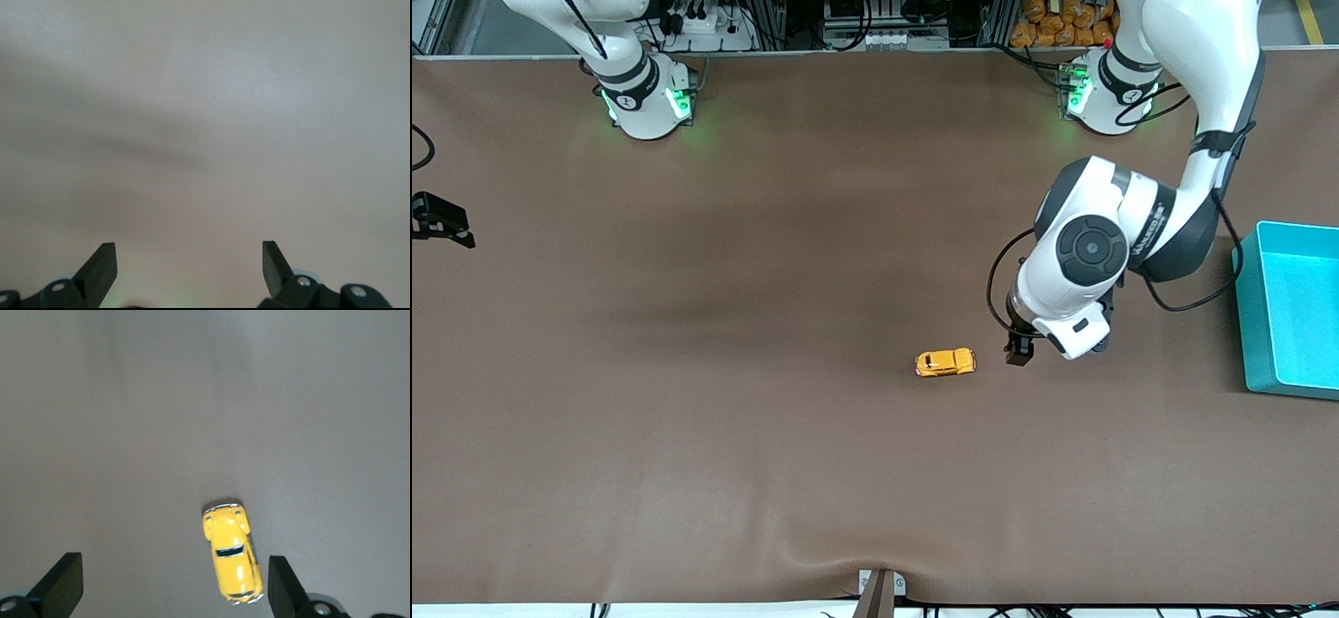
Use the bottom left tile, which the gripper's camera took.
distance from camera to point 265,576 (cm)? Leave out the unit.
35.9
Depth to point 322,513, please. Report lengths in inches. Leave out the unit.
13.3
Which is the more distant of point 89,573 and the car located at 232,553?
point 89,573
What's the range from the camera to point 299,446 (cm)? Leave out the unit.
32.6
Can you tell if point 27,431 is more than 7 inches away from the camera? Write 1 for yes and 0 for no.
1
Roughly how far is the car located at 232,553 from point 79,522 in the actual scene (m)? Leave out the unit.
0.181
